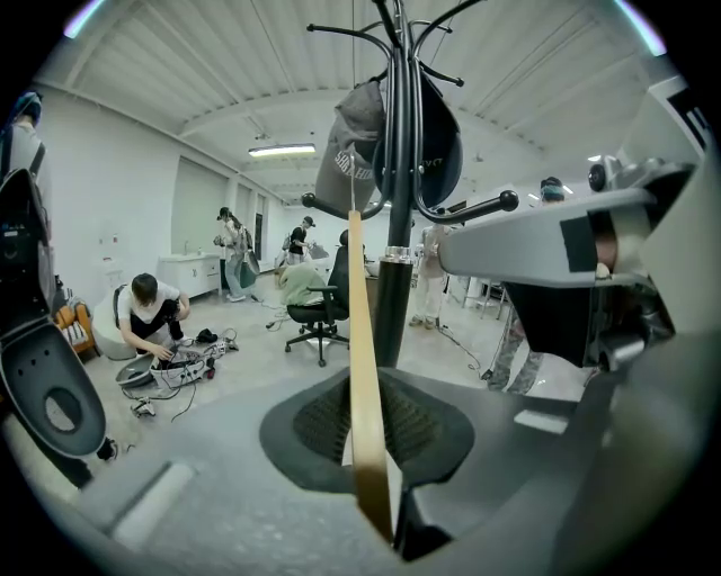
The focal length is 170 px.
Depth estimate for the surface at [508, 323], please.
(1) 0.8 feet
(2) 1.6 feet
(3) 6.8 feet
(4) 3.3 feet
4
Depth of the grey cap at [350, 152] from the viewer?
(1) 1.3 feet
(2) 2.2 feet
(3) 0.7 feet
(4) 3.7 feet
3
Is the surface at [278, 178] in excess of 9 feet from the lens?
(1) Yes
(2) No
1
